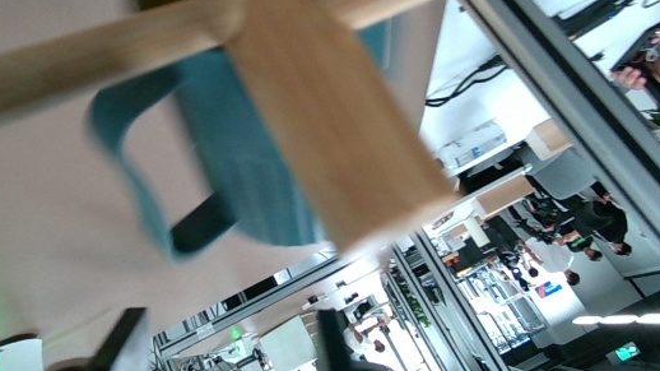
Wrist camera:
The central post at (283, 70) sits 4 inches from the gripper's fingertips.
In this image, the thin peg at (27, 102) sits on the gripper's left.
